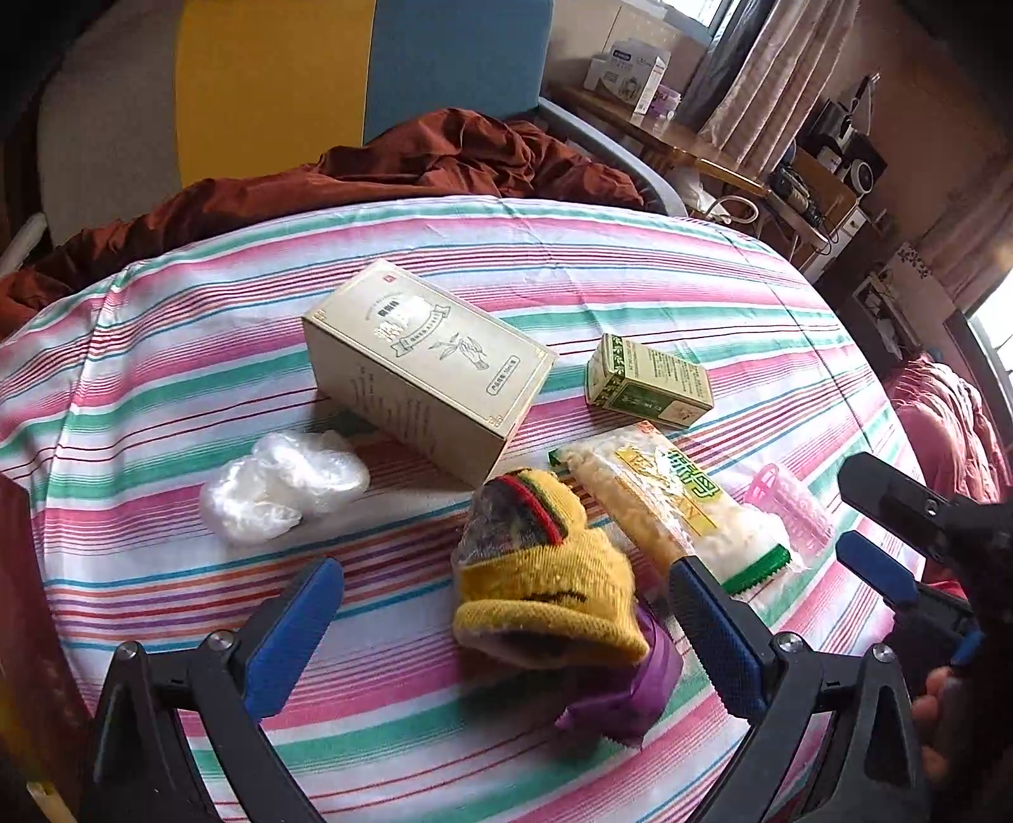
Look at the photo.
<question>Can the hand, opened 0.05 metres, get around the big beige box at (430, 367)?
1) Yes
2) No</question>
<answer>2</answer>
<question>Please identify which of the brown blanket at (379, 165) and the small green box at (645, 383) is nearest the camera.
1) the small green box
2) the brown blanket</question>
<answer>1</answer>
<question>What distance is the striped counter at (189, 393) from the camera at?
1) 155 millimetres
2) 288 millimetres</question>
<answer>1</answer>
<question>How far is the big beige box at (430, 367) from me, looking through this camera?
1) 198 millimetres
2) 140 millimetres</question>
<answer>2</answer>
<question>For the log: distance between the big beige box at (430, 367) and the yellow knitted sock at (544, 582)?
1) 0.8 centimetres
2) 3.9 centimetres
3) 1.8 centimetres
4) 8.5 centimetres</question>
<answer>4</answer>
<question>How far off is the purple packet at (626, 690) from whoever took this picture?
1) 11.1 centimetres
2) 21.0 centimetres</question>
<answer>1</answer>
